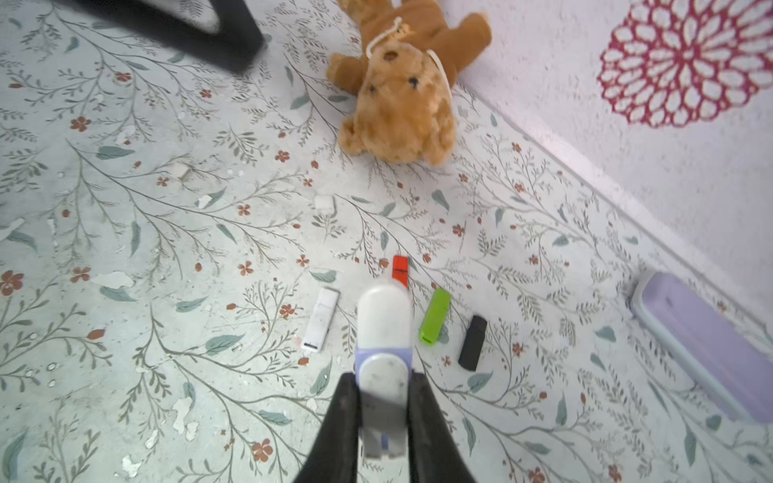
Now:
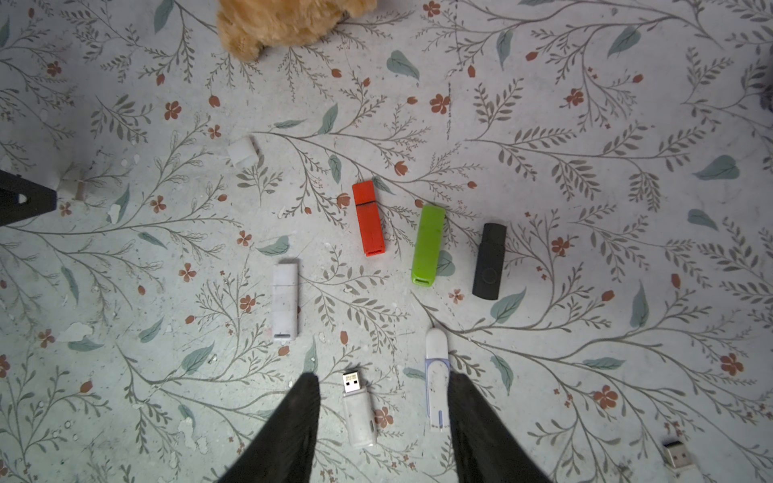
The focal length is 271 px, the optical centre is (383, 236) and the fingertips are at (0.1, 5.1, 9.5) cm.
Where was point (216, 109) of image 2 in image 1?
[314, 169]
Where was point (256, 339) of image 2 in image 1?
[283, 342]
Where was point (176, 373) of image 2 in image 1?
[197, 350]
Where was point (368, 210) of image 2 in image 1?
[400, 276]
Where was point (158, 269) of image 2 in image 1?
[221, 256]
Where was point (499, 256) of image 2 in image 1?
[481, 341]
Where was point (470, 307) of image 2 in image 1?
[454, 373]
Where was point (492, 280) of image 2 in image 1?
[473, 356]
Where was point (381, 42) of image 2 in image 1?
[431, 181]
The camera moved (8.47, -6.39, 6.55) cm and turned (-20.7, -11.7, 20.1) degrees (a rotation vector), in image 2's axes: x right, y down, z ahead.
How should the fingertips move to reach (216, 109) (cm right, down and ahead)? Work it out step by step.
In image 1: (314, 169)
Lens distortion: small
Corrected for the turn = (314, 169) rotated by (20.7, 11.7, -20.1) degrees = (325, 80)
Shift in x = 325 - 216 = 109 px
Pixels from centre = 325 - 383 = -58 px
Depth = (focal length * move right - pixels from centre * move ahead) / shift = (271 * 8.47 - (-58) * 6.55) / 109 = (2295.37 - (-379.9)) / 109 = 2675.27 / 109 = 24.5 cm
Right of the camera: about -15.1 cm
Down from the camera: about -10.8 cm
Offset = (right, down, depth) - fingertips = (-15.1, -10.8, 24.5) - (0.1, 5.1, 9.5) = (-15.2, -15.9, 15.0) cm
Between the fingers? no
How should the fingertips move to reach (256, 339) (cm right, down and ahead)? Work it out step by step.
In image 1: (283, 342)
Lens distortion: small
Corrected for the turn = (283, 342) rotated by (20.7, 11.7, -20.1) degrees = (368, 254)
Shift in x = 368 - 256 = 112 px
Pixels from centre = 368 - 383 = -15 px
Depth = (focal length * move right - pixels from centre * move ahead) / shift = (271 * 8.47 - (-15) * 6.55) / 112 = (2295.37 - (-98.25)) / 112 = 2393.62 / 112 = 21.4 cm
Right of the camera: about -10.1 cm
Down from the camera: about 7.6 cm
Offset = (right, down, depth) - fingertips = (-10.1, 7.6, 21.4) - (0.1, 5.1, 9.5) = (-10.2, 2.5, 11.9) cm
Between the fingers? no
